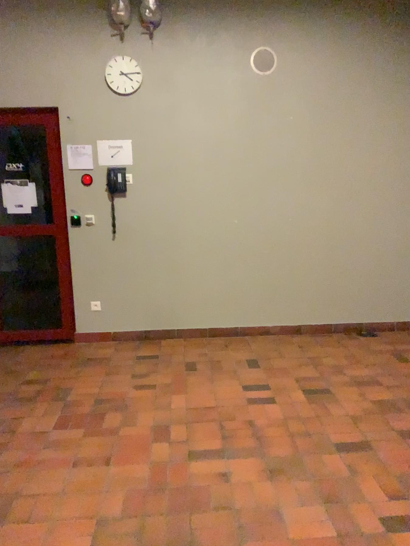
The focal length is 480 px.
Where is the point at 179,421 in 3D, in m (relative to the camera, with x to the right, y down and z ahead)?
(-0.16, 0.92, 2.98)

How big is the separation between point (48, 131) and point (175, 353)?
87.0 inches

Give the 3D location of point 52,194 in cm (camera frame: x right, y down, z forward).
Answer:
(-135, -69, 430)

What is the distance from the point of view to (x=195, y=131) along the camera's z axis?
4.24 meters

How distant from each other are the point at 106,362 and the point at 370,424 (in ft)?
6.89

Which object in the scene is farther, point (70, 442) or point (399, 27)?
point (399, 27)

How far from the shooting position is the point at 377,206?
14.6 ft

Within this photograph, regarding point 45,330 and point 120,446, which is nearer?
point 120,446

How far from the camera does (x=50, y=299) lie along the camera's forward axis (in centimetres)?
463

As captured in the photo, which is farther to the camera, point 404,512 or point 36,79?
point 36,79

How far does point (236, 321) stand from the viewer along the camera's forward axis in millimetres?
4612

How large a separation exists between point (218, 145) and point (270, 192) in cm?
63

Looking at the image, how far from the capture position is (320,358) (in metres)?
3.96

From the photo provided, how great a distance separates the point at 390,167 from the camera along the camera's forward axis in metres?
4.37

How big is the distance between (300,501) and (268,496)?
5.8 inches

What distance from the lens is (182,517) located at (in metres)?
2.13

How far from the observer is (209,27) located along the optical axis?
4068mm

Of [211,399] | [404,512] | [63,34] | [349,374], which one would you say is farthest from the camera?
[63,34]

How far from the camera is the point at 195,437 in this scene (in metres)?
2.79

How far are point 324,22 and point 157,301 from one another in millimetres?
2848

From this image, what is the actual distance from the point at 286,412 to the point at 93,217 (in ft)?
7.90

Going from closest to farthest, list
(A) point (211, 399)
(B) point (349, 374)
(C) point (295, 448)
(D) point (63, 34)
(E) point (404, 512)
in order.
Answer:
(E) point (404, 512)
(C) point (295, 448)
(A) point (211, 399)
(B) point (349, 374)
(D) point (63, 34)

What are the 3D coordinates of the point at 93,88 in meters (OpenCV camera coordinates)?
(-0.95, -1.57, 4.12)
